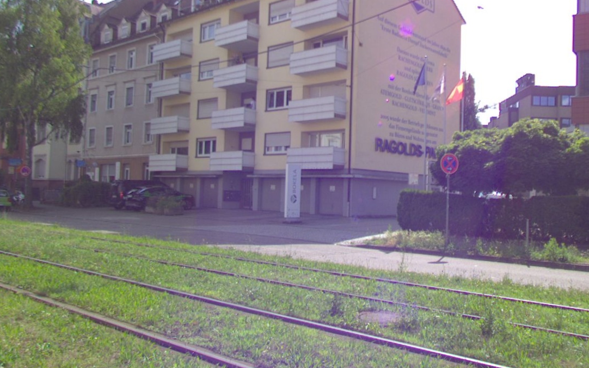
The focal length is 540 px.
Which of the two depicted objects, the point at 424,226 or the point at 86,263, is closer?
the point at 86,263

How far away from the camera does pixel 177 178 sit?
42004 millimetres

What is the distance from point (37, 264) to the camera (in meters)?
10.6

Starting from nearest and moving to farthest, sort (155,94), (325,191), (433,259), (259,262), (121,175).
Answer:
(259,262) → (433,259) → (325,191) → (155,94) → (121,175)

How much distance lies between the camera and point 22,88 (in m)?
35.2

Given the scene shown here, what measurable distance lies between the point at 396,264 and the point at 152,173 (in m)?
33.4

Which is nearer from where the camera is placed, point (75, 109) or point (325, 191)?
point (325, 191)

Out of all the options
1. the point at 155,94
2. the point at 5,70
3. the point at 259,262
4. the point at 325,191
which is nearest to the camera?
the point at 259,262

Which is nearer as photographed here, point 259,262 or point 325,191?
point 259,262

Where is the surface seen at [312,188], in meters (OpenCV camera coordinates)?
(1.16, 0.24, 32.73)

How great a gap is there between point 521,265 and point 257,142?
24915 mm

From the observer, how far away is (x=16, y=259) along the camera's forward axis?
445 inches

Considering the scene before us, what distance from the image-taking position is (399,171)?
3361 centimetres

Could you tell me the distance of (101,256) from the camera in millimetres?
11981

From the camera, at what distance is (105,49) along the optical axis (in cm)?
5089

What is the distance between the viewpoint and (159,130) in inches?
1698

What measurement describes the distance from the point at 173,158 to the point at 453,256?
29954 millimetres

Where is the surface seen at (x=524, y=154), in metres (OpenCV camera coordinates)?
(7.46, -0.91, 16.84)

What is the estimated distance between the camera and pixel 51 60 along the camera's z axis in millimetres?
41133

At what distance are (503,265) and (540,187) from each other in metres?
5.43

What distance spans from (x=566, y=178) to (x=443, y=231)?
480 centimetres

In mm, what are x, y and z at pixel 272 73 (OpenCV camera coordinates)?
(-1310, -7012, 35645)

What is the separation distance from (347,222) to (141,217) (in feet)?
42.2
